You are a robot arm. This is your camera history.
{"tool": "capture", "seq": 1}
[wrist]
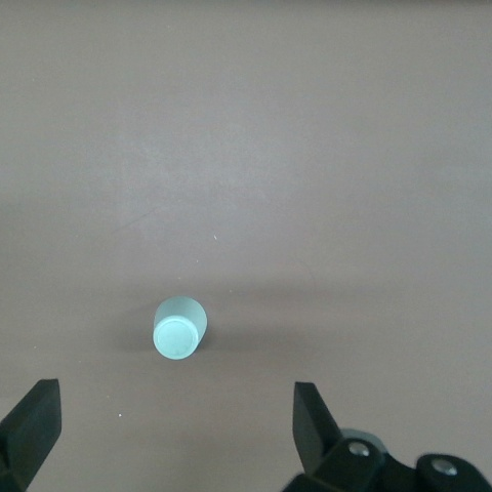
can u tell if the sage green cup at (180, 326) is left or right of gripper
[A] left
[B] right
[A] left
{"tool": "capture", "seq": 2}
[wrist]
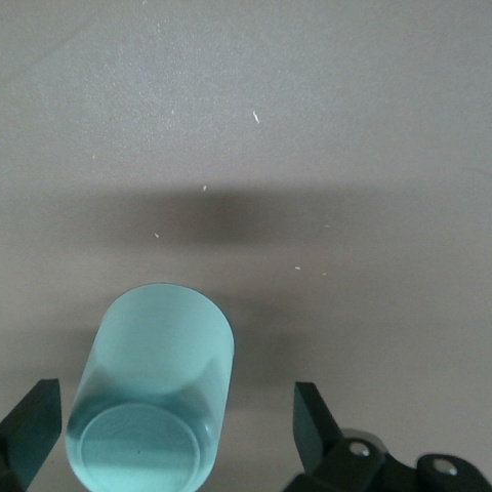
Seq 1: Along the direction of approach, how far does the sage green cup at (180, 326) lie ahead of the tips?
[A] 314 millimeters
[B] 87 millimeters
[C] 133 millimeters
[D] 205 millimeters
[A] 314 millimeters
